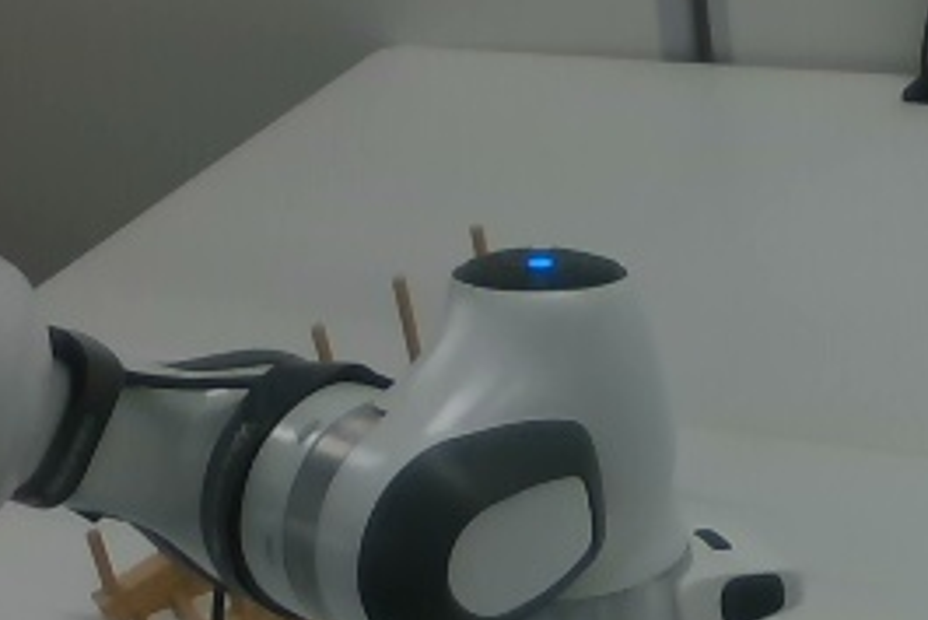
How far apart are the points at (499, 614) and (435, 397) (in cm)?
8.3
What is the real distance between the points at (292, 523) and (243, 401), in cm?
6.8
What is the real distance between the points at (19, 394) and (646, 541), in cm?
30.0
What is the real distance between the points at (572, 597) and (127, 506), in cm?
17.7
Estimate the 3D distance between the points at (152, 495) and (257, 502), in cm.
5.0
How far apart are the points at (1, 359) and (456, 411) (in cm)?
20.2
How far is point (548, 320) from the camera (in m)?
0.800
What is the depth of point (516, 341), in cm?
79.8
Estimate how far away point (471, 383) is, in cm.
78.8
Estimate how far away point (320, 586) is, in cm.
78.2
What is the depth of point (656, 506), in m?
0.860
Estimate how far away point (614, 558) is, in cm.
85.1
